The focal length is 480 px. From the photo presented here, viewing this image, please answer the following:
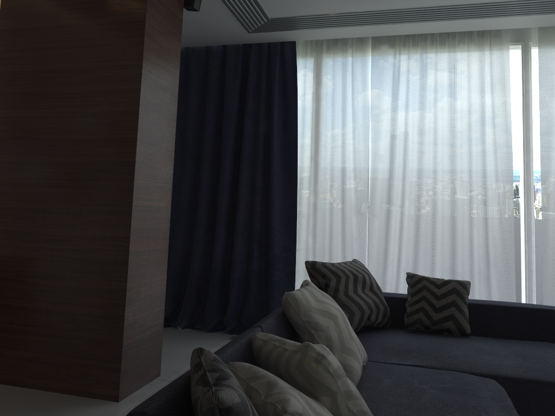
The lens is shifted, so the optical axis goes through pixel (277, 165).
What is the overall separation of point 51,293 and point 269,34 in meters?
2.59

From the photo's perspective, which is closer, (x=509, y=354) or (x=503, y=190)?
(x=509, y=354)

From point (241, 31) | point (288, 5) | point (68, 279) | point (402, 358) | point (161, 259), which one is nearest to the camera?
point (402, 358)

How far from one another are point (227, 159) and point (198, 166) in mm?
321

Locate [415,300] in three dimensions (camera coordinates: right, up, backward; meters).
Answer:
(0.89, -0.87, -3.09)

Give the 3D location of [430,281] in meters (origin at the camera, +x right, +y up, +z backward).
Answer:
(1.01, -0.77, -3.16)

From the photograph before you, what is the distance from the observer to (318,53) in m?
4.23

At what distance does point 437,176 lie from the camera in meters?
3.88

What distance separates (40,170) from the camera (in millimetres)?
2822

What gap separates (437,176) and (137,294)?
97.3 inches

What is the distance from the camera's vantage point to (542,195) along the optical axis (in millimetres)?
3620

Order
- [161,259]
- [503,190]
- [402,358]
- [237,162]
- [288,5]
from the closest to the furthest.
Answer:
[402,358], [161,259], [288,5], [503,190], [237,162]

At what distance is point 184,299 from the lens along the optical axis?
419 centimetres

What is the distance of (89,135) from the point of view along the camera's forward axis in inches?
109

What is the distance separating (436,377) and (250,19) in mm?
2813

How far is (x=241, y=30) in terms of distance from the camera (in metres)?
4.01

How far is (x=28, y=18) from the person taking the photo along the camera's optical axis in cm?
297

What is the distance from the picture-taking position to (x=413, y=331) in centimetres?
304

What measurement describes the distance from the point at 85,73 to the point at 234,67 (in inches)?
68.3

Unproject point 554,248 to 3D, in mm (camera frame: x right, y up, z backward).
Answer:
(2076, -623, -3592)

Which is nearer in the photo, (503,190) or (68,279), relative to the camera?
(68,279)

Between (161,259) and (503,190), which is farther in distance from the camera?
(503,190)

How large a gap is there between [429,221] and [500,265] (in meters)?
0.61
